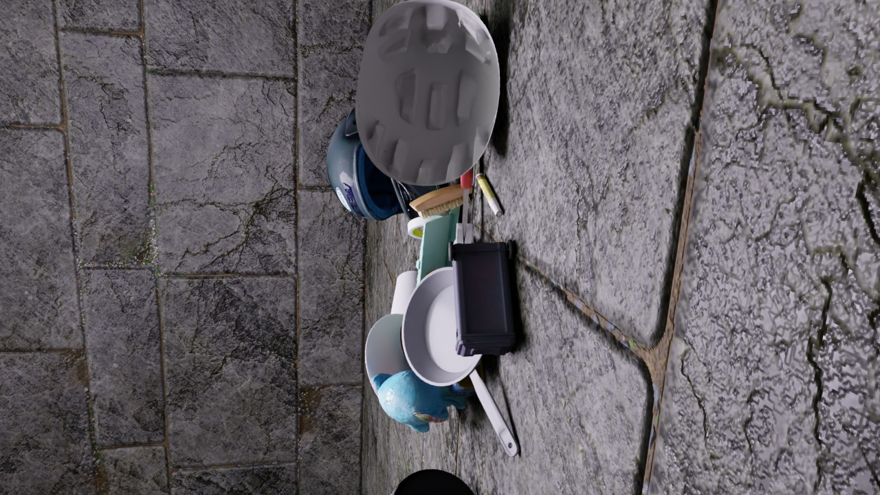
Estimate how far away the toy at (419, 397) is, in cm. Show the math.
Edges: (378, 374), (463, 409)
Real size ≈ 16.7 cm
Apparent size = √((463 − 378)² + (409 − 374)²) = 92 px
Focal length ≈ 630 px
Depth = focal length × real size ÷ apparent size = 630 × 16.7 ÷ 92 = 114.4 cm
